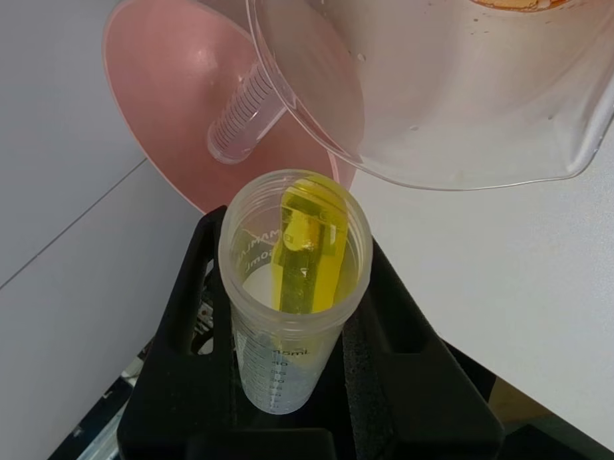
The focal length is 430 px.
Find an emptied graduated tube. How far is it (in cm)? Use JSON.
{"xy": [251, 114], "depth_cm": 23.0}
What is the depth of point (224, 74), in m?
0.26
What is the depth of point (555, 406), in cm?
33.7
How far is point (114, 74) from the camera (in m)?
0.24
